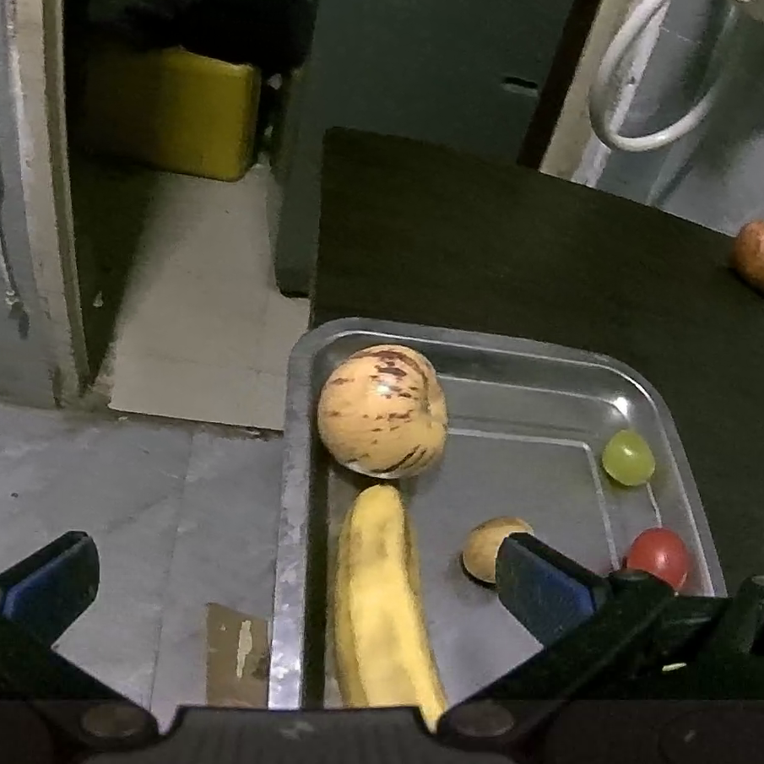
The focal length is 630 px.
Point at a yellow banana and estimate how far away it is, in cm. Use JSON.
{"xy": [382, 649], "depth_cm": 18.5}
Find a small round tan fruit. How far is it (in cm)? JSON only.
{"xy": [481, 546], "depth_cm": 23.0}
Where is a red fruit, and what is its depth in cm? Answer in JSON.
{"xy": [659, 554], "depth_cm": 22.9}
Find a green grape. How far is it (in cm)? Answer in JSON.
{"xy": [626, 458], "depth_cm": 27.1}
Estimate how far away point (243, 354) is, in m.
1.317
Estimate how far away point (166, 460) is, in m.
1.135
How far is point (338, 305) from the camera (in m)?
0.338
